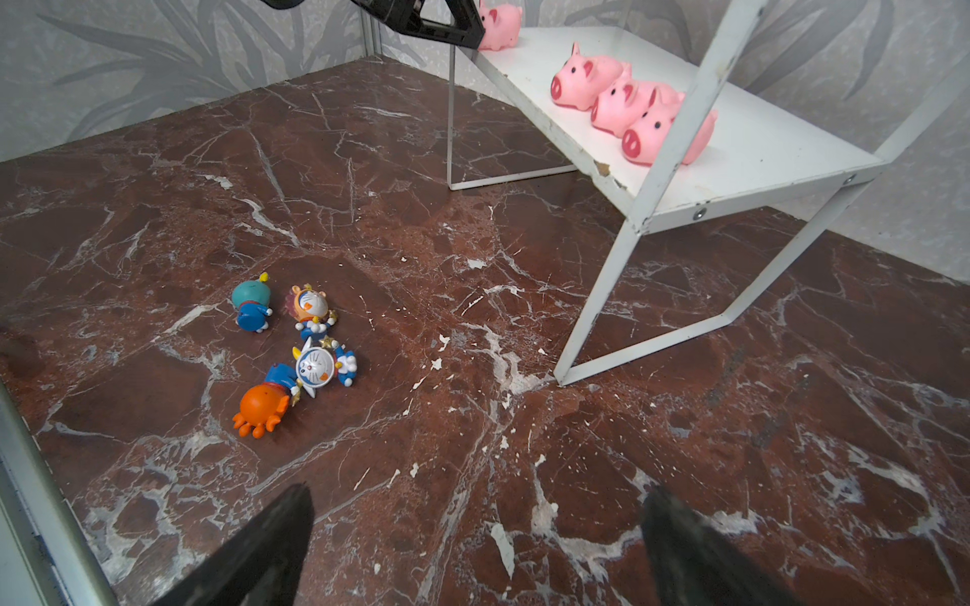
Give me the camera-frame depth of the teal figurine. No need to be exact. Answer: 29 cm.
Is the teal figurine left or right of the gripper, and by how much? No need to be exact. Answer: 19 cm left.
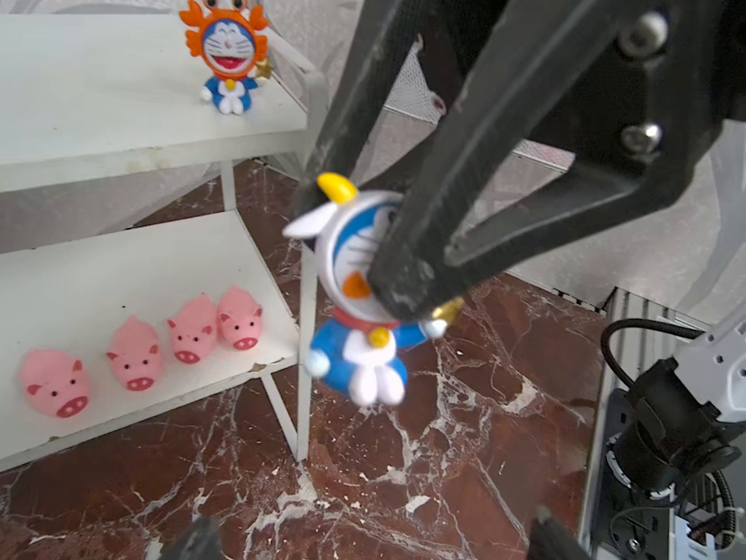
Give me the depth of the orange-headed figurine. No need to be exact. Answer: 21 cm.
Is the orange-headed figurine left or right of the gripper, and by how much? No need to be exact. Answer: 7 cm left.
